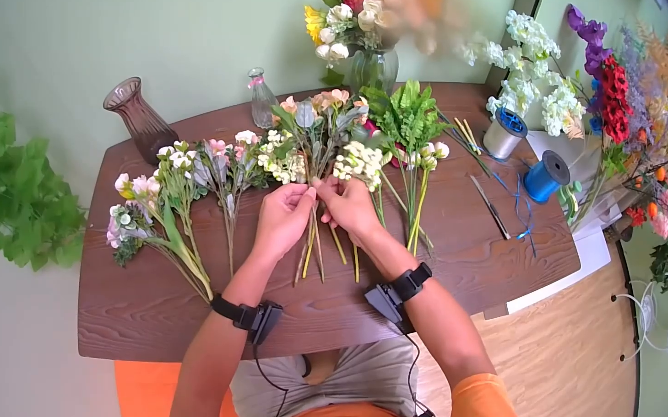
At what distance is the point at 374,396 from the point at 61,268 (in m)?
0.890

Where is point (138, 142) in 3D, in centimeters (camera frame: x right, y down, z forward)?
(-44.1, -16.3, 51.7)

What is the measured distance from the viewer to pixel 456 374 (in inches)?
12.72

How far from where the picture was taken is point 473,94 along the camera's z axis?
0.727 m

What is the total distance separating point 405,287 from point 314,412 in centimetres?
33.5

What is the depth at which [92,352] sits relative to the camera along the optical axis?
1.219 ft

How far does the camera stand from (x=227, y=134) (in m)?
0.613

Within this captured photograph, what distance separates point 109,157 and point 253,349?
0.671 meters

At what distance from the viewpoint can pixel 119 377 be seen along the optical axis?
0.637m

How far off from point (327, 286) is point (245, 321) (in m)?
0.154

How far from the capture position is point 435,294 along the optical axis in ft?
1.186

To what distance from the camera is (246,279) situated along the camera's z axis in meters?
0.361

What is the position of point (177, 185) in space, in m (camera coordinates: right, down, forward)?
(-0.288, -0.048, 0.462)

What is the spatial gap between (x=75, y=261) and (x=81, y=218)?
124 mm

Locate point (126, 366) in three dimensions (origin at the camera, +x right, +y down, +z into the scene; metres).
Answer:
(-0.717, 0.548, 0.660)

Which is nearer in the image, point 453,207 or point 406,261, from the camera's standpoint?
point 406,261

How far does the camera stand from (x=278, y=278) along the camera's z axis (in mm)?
462

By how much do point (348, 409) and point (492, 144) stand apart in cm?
67.3

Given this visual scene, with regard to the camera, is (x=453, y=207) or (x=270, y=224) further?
(x=453, y=207)

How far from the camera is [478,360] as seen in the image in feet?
1.022
